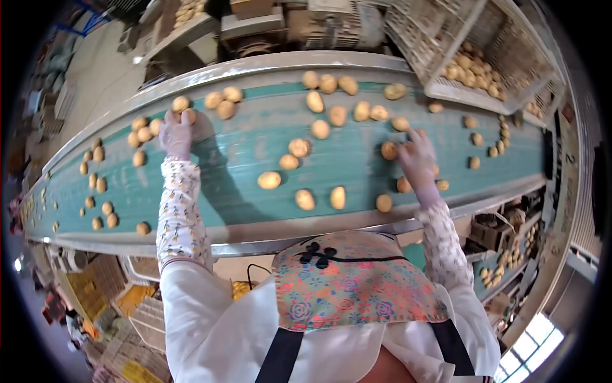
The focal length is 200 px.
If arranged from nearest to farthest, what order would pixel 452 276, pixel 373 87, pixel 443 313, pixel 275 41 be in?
pixel 443 313 < pixel 452 276 < pixel 275 41 < pixel 373 87

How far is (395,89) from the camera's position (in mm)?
445

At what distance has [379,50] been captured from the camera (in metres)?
0.480

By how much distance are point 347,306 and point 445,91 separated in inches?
20.82

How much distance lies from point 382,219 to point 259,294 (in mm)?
407

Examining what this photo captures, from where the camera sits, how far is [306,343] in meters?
0.166

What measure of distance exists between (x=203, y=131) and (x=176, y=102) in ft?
0.373

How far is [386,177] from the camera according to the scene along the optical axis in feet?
1.710

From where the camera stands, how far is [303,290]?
0.739 ft

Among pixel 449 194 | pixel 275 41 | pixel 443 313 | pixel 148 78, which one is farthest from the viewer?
pixel 148 78

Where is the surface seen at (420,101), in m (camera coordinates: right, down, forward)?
(0.348, -0.276, 0.487)

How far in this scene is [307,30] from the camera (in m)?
0.332

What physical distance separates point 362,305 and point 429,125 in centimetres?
55.9

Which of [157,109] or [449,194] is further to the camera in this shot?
[449,194]

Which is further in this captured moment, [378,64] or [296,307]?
[378,64]

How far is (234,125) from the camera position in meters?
0.455

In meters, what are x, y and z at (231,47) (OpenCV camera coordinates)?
(-0.189, -0.363, 0.372)

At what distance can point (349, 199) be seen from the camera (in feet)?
1.691

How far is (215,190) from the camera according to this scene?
1.585 feet

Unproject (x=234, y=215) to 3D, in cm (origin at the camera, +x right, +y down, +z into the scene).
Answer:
(-19.3, 6.3, 50.1)

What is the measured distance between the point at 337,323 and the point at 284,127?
1.400 feet

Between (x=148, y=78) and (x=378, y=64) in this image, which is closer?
(x=378, y=64)

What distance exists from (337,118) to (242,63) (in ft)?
0.887
